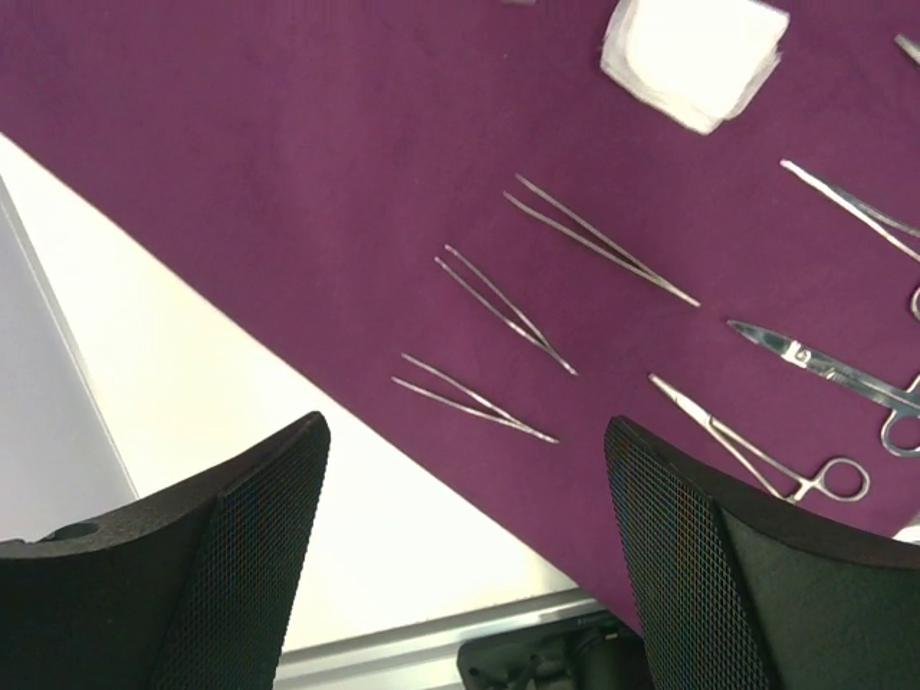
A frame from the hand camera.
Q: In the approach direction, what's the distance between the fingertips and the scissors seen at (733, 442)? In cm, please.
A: Roughly 8.6 centimeters.
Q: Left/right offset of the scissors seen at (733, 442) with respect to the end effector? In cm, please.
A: I'd say 15.1 centimeters right.
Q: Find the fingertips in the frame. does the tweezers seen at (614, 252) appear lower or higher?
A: The tweezers seen at (614, 252) is higher in the frame.
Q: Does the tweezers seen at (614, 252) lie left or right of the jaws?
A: Going by the photo, right.
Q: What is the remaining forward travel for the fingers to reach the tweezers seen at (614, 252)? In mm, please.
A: I'd say 154 millimeters.
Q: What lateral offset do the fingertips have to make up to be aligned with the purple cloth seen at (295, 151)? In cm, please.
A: It's 9.3 centimeters left.
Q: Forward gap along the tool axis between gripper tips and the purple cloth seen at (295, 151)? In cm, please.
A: That'd be 19.4 centimeters.
